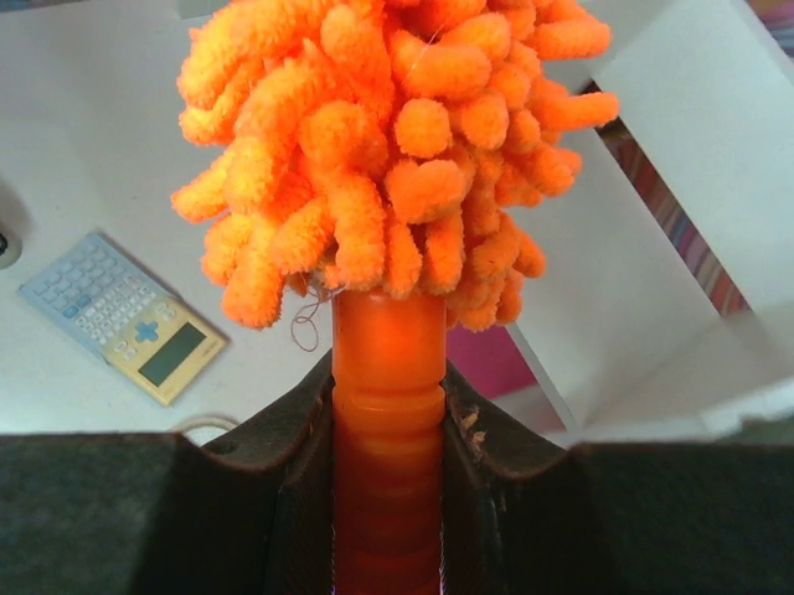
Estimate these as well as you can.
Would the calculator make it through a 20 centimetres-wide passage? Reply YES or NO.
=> YES.
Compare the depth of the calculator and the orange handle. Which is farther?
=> The calculator is the more distant one.
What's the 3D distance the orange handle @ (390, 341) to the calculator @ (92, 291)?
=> They're about 42.6 centimetres apart.
